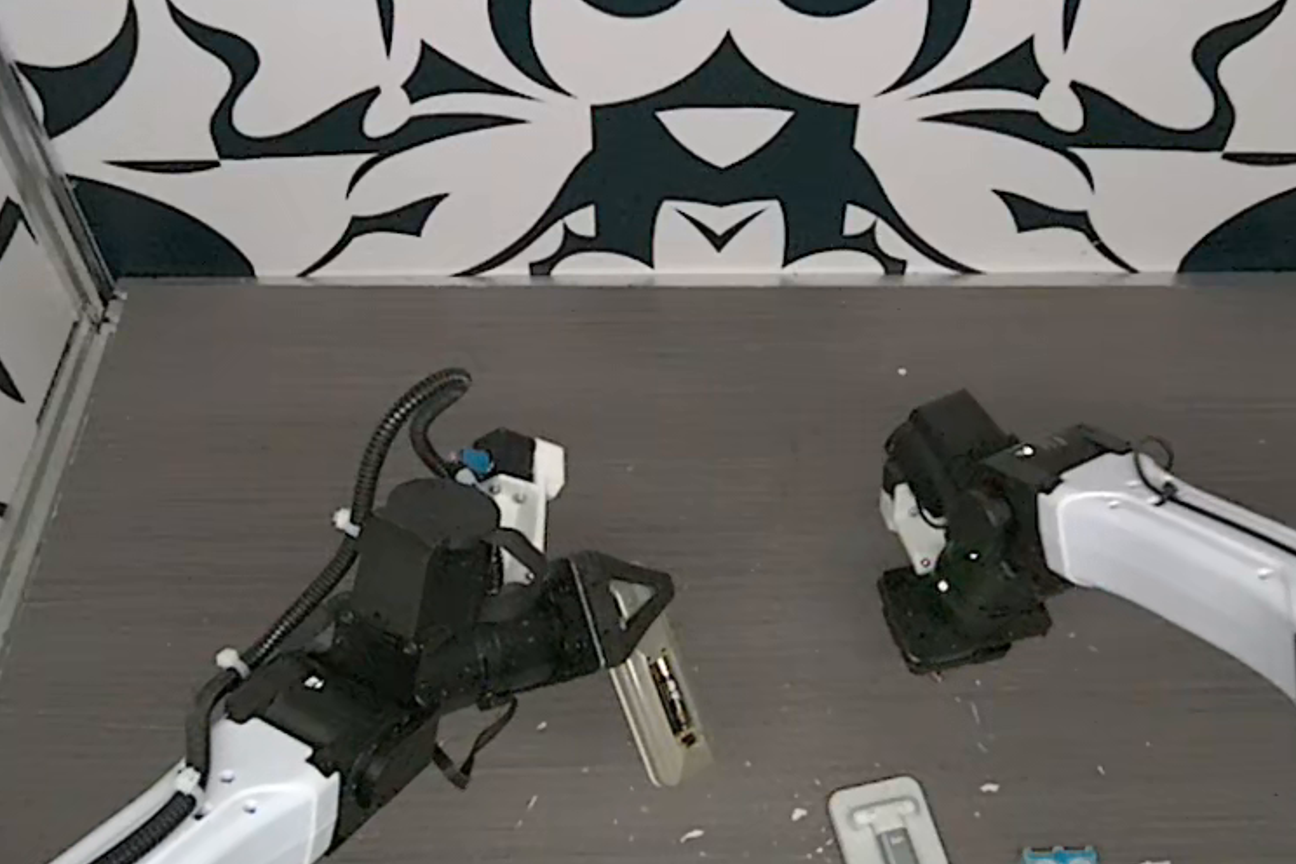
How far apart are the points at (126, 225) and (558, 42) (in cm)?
44.8
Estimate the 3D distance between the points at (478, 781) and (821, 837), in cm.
29.8
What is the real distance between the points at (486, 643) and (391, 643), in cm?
6.8
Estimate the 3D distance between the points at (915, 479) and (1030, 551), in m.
0.115
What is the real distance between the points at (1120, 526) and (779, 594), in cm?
43.5
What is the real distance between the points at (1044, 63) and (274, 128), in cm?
66.2
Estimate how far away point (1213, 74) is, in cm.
111.3
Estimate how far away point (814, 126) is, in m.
1.147
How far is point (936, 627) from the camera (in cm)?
85.2
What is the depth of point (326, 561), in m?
0.642
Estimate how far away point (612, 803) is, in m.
0.915
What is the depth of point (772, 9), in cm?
106.6
